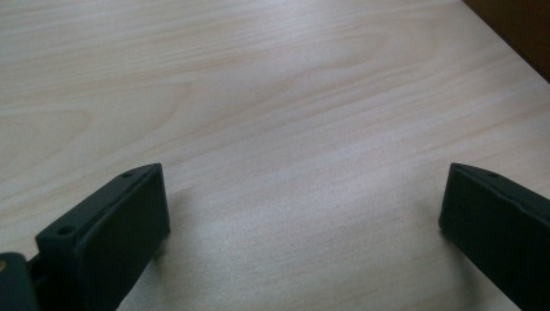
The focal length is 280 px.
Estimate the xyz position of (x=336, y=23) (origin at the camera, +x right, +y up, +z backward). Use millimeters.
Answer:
(32, 69, -147)

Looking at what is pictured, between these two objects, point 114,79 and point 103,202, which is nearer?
point 103,202

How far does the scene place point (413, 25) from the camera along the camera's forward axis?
147mm

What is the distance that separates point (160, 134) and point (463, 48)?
15.1 cm

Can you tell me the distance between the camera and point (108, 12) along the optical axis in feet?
0.488

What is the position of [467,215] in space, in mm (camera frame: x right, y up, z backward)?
(55, -17, -80)

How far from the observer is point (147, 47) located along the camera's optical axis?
138 millimetres

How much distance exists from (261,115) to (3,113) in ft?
0.362

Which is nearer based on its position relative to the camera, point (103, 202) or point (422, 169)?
point (103, 202)

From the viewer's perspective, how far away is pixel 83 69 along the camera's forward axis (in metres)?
0.131

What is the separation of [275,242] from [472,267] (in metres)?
0.067

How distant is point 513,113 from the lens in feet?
0.403

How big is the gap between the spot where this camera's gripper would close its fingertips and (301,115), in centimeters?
2.6

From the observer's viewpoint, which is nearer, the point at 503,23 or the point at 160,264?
the point at 160,264

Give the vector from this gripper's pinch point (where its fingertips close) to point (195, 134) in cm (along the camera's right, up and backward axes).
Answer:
(-4.3, 1.6, -0.3)

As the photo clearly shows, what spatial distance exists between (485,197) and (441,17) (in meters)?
0.119

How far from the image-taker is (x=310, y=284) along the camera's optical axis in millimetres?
92

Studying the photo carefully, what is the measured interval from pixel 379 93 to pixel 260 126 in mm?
56

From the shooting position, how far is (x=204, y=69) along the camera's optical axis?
13.2 centimetres

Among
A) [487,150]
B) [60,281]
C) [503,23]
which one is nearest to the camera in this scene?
[60,281]

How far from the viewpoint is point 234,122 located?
0.119m

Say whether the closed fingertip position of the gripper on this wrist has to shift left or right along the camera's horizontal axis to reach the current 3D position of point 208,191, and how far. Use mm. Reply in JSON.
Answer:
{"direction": "left", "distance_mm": 35}

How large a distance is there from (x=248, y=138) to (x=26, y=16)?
139 millimetres

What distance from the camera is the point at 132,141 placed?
0.115m

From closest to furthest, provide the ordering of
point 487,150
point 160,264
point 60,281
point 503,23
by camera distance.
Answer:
point 60,281 < point 160,264 < point 487,150 < point 503,23

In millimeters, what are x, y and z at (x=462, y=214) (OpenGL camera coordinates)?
(55, -17, -81)

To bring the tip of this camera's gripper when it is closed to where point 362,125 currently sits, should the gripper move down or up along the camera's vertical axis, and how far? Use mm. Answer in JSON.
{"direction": "up", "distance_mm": 20}
